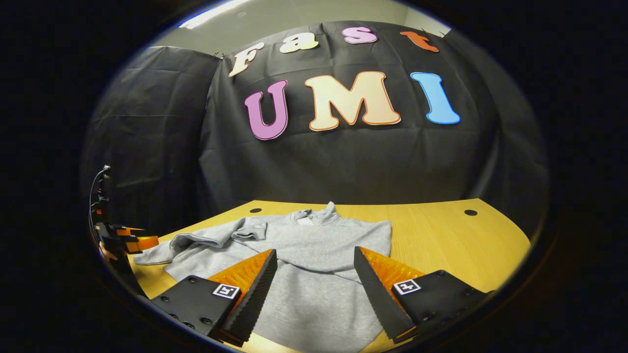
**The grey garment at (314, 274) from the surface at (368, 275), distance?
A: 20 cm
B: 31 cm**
A

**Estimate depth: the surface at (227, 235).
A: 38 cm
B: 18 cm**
A

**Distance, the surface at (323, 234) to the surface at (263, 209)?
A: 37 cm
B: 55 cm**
A

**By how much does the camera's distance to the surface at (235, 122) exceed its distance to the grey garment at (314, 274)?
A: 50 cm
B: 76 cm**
A

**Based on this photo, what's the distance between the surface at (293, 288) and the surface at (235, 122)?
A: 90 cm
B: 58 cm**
A

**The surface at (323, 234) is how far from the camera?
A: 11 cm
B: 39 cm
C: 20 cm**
B

